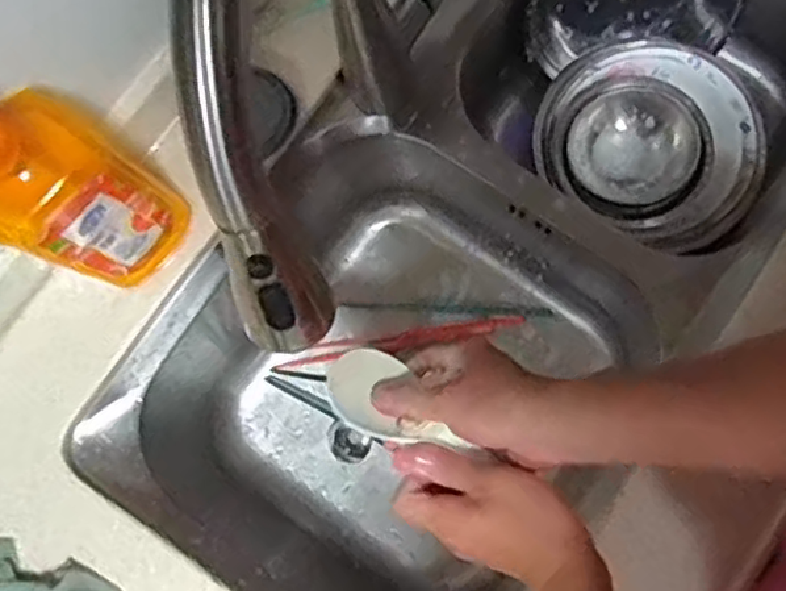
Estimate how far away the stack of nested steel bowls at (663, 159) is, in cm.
79.4
